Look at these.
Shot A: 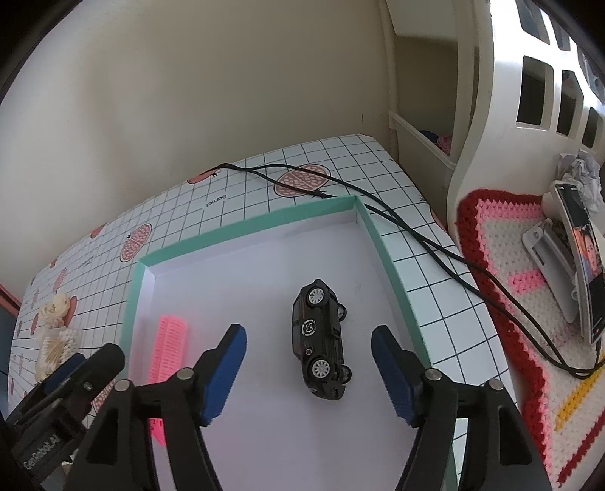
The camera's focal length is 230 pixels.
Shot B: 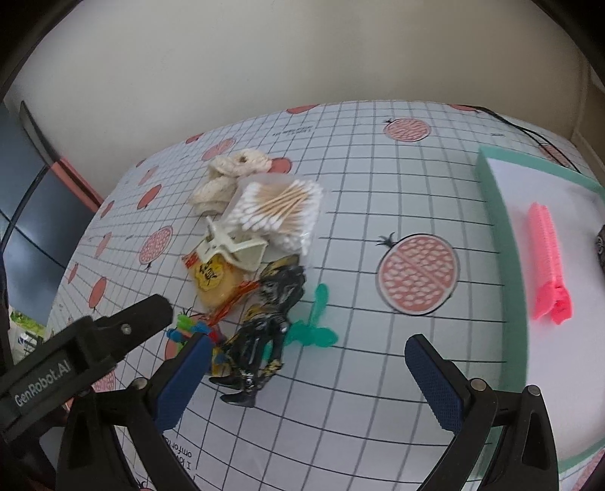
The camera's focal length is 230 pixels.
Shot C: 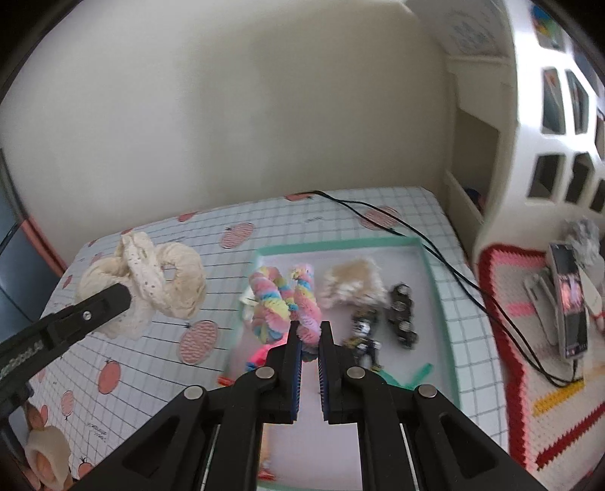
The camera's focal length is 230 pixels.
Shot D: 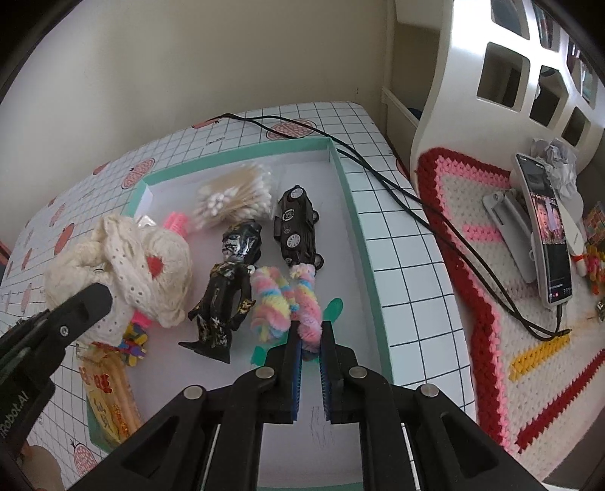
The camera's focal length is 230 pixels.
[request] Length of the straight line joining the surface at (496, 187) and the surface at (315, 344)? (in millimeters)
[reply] Approximately 290 mm
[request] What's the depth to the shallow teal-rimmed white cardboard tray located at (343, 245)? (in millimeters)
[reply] Approximately 183 mm
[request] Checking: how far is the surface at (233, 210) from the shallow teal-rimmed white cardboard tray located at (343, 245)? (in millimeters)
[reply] Approximately 92 mm
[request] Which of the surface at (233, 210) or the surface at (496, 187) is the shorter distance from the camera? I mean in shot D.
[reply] The surface at (233, 210)
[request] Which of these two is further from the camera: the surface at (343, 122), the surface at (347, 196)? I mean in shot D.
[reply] The surface at (343, 122)
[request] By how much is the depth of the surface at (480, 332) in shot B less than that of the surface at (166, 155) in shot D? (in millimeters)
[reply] 172 mm
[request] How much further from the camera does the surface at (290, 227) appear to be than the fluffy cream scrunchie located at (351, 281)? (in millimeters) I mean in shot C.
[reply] Approximately 151 mm
